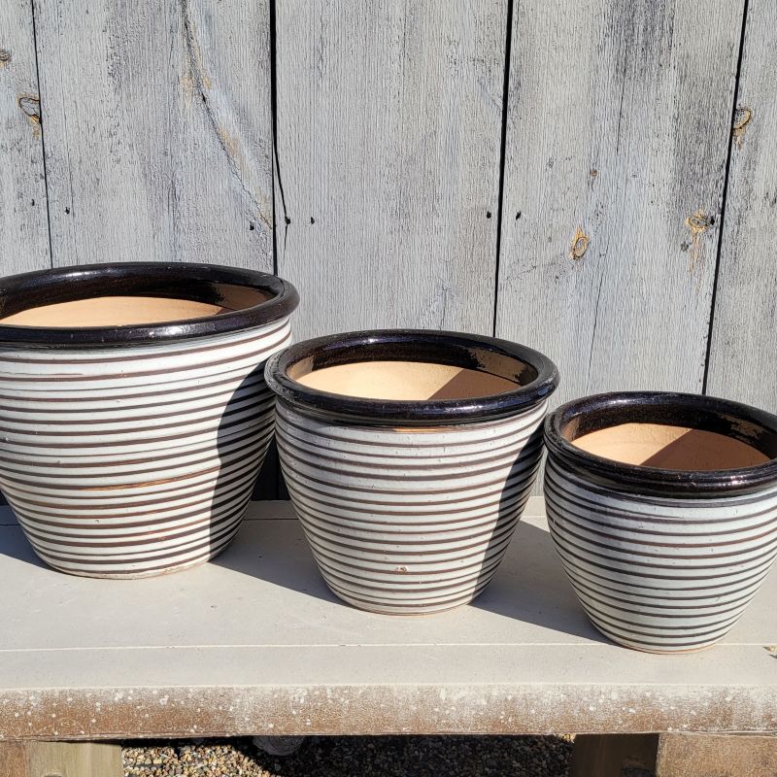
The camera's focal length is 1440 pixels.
<question>Check the length of the black glossy rim at (x=414, y=350). (in m) Roughly is fine. Digits only.</question>
<answer>0.3</answer>
<question>Am I right that the large striped planter at (x=409, y=467) is wider than 0.1 m? Answer yes or no.</question>
<answer>Yes</answer>
